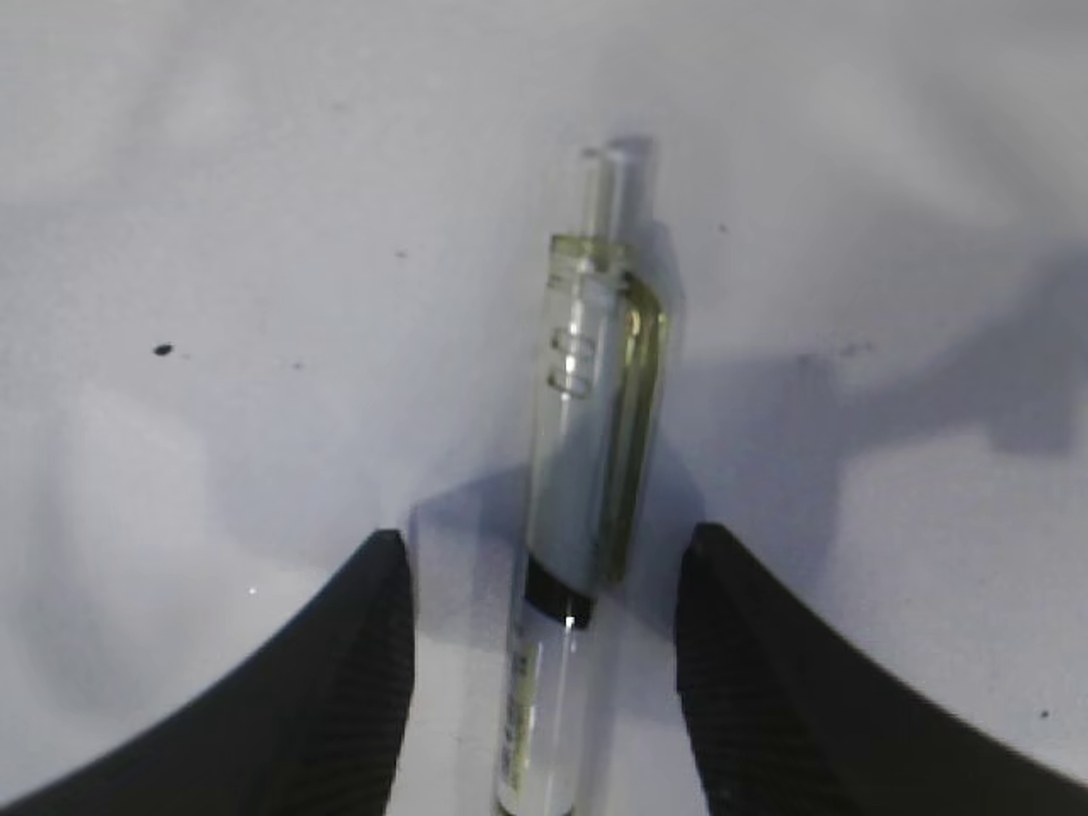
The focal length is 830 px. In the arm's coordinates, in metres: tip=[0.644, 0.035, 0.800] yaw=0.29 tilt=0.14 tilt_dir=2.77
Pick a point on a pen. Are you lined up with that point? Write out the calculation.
Pen: at (578, 512)
Where the gripper would land: (539, 549)
Gap right in the picture ~ 0.005 m
Gap up in the picture ~ 0.011 m
Picture right, in the arm's axes = (cos(yaw), sin(yaw)) = (cos(0.29), sin(0.29)) = (0.958, 0.286)
Picture up, in the arm's axes = (-sin(yaw), cos(yaw)) = (-0.286, 0.958)
Move = gap right * picture right + gap up * picture up = 0.005 * (0.958, 0.286) + 0.011 * (-0.286, 0.958) = (0.002, 0.012) m
Goal = tip + move = (0.644, 0.035) + (0.002, 0.012) = (0.646, 0.047) m
Distance to move = sqrt(0.002**2 + 0.012**2) = 0.012 m
Lined up (within 0.02 m)? 0.012 < 0.02, so yes
